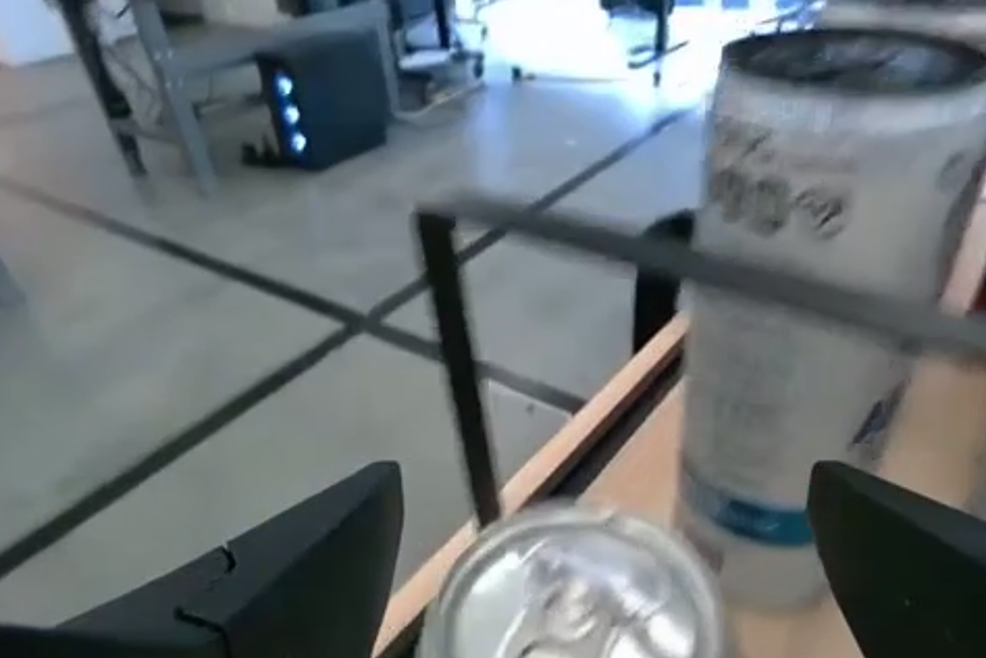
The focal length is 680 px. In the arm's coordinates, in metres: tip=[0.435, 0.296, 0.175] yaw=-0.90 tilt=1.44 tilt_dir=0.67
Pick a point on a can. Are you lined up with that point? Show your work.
Can: pixel (571, 631)
Where the gripper would land, going straight down: (610, 616)
Offset right in the picture ≈ -0.007 m
Offset up in the picture ≈ -0.003 m
Picture right, in the arm's axes = (cos(yaw), sin(yaw)) = (cos(-0.90), sin(-0.90)) = (0.622, -0.783)
Picture up, in the arm's axes = (-sin(yaw), cos(yaw)) = (0.783, 0.622)
Move = offset right × picture right + offset up × picture up = -0.007 × (0.622, -0.783) + (-0.003) × (0.783, 0.622) = (-0.007, 0.004) m
Target = tip + move = (0.435, 0.296) + (-0.007, 0.004) = (0.428, 0.300) m
Distance to move = √((-0.007)² + 0.004²) = 0.008 m
Lined up (within 0.02 m)? 0.008 < 0.02, so yes
